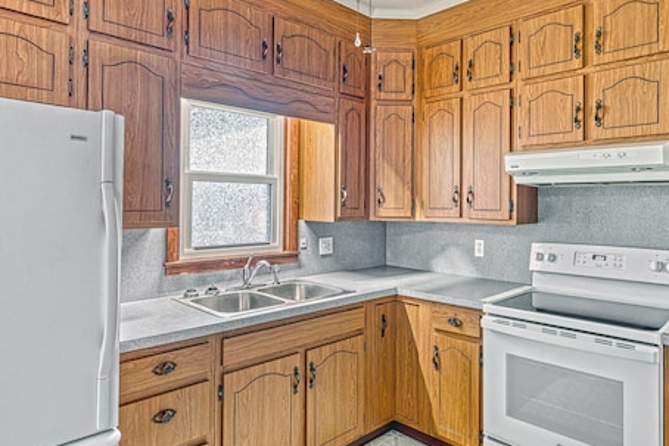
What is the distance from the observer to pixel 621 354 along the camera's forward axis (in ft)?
6.15

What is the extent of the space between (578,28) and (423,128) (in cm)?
105

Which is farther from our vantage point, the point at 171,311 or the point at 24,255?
the point at 171,311

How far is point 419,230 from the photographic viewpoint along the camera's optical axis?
341 cm

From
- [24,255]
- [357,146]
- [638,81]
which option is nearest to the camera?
[24,255]

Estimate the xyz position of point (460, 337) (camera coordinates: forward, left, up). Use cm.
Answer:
(251, -66, -60)

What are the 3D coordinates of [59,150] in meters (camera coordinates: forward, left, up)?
(1.44, 0.79, 0.21)

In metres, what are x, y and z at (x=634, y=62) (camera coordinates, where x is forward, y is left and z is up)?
(2.13, -1.39, 0.74)

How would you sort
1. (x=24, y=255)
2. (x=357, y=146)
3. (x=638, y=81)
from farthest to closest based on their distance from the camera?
(x=357, y=146)
(x=638, y=81)
(x=24, y=255)

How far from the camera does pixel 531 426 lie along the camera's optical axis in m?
2.19

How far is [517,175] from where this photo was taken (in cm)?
249

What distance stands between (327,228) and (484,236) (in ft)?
3.36

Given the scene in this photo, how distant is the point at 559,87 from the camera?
7.84 feet

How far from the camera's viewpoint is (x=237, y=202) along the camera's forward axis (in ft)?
9.55

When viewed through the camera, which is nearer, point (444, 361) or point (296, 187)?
point (444, 361)

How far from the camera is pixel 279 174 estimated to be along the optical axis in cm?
308

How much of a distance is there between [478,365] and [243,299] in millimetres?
1273

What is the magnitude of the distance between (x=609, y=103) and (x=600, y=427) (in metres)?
1.46

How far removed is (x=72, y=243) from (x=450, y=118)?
7.10 ft

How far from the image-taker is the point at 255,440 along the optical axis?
2.22 metres

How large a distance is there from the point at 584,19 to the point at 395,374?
2170 millimetres

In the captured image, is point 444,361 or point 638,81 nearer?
point 638,81

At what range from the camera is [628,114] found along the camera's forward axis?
2.15m
